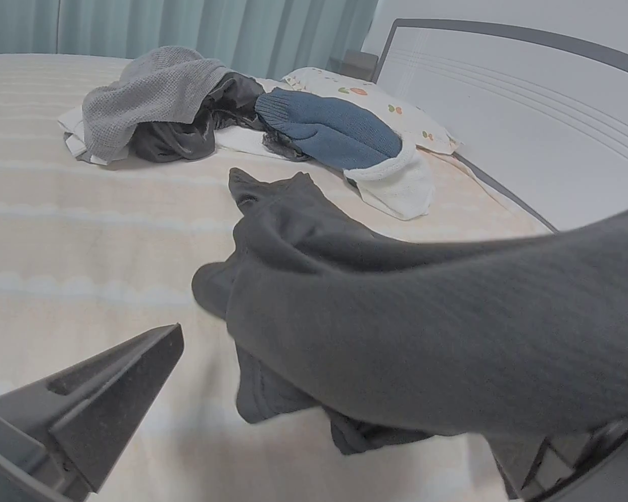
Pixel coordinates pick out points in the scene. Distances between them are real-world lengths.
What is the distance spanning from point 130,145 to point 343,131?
11.03 inches

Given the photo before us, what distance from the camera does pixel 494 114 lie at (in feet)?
1.907

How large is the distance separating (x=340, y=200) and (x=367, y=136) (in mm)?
94

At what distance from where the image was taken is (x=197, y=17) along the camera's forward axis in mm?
886

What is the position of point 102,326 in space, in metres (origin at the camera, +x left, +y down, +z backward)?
(0.123, 0.050, -0.128)

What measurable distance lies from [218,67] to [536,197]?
71.9cm

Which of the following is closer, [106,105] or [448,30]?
[106,105]

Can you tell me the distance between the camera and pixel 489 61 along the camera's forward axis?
55.8 centimetres

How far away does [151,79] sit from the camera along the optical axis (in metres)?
0.205

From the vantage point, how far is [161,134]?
0.250 metres

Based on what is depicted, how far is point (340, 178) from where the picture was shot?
386mm

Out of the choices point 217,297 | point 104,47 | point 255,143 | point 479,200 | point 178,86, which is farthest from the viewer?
point 104,47

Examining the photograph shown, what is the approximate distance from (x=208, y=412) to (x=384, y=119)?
2.291 feet

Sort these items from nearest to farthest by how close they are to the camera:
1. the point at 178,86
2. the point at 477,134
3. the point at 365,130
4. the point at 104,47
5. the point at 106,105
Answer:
the point at 106,105 < the point at 178,86 < the point at 365,130 < the point at 477,134 < the point at 104,47

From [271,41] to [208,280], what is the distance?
1431 millimetres

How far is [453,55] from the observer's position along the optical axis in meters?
0.669

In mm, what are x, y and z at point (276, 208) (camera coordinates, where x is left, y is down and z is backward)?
(32, -35, -215)

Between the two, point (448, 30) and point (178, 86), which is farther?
point (448, 30)

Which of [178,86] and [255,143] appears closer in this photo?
[178,86]

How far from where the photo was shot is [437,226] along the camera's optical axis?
0.360 metres

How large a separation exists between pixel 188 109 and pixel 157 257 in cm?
19.0

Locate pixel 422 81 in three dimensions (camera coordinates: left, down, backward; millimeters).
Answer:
(-421, -616, -811)

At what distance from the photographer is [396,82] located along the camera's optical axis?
94.5cm
